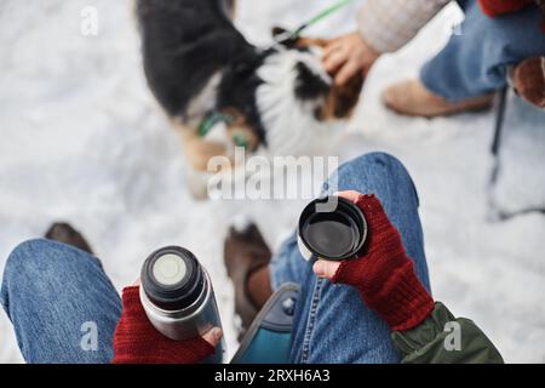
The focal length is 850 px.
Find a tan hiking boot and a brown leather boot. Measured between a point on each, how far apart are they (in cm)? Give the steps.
Tan hiking boot: pixel (428, 101), depth: about 182.4 cm
Brown leather boot: pixel (244, 268), depth: about 166.8 cm
Difference across the image: about 52.2 cm
Depth difference = 182.4 - 166.8 = 15.6 cm
Total distance = sqrt(difference across the image^2 + depth difference^2) = sqrt(52.2^2 + 15.6^2) = 54.5 cm
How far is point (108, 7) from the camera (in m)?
1.88
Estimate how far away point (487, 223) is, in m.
1.76
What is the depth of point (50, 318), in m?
1.32
